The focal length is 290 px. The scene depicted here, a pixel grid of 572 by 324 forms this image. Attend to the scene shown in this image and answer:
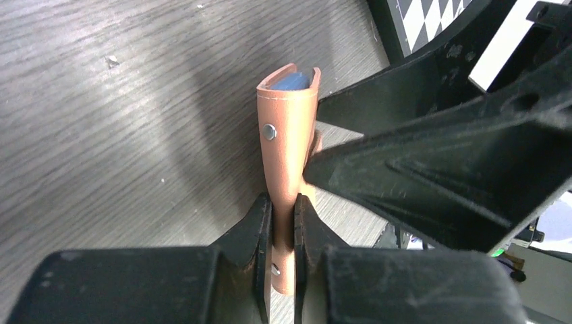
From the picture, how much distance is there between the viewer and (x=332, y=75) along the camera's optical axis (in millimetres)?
212

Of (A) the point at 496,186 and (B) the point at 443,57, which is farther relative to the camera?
(B) the point at 443,57

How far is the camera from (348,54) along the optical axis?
8.76 inches

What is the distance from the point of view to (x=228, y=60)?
0.468 feet

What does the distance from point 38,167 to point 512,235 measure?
169 millimetres

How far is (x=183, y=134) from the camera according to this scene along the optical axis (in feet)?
0.44

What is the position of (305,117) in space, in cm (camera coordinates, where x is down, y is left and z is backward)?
(-1.8, -0.8, -11.4)

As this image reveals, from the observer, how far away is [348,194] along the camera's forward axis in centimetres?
12.6

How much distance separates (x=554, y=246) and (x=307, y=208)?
1.256 ft

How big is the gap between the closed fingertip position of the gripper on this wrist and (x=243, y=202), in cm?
3.3

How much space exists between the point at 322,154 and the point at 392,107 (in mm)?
79

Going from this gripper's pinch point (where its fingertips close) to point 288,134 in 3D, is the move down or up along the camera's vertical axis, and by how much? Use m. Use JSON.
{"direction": "up", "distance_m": 0.029}

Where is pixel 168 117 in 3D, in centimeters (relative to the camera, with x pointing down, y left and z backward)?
(-2.0, 5.1, -12.6)

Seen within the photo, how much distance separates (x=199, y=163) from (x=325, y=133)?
4.34 inches

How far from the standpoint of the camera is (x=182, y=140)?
0.13 m

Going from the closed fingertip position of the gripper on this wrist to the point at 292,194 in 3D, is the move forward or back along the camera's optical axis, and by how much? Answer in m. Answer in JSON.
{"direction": "back", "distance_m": 0.025}

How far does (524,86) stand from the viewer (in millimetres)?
94

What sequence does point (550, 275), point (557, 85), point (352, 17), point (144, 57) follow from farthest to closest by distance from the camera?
point (550, 275), point (352, 17), point (144, 57), point (557, 85)

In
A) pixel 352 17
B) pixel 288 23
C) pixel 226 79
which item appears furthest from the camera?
pixel 352 17

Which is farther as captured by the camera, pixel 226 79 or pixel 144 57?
pixel 226 79

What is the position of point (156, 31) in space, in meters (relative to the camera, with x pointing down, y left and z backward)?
(-0.052, 0.051, -0.114)

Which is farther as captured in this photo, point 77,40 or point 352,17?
point 352,17

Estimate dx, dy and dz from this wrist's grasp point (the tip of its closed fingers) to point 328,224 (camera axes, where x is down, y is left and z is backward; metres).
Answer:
(0.037, -0.041, -0.111)

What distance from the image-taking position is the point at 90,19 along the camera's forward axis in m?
0.10

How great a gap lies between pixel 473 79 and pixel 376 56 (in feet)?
0.36

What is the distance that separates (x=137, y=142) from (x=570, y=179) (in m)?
0.15

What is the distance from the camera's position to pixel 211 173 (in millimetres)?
150
